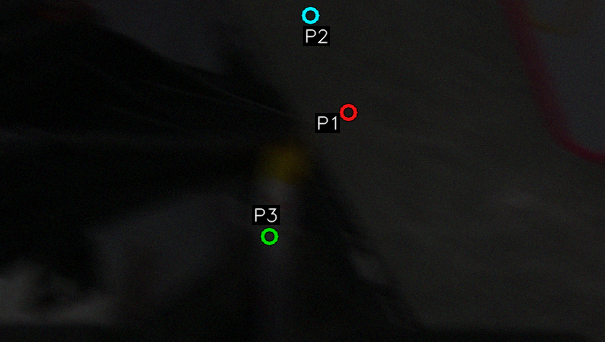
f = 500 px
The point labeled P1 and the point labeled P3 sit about 34.1 centimetres from each other.
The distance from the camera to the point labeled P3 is 12.5 centimetres.
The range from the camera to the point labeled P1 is 45.4 centimetres.
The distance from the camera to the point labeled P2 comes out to 49.9 centimetres.
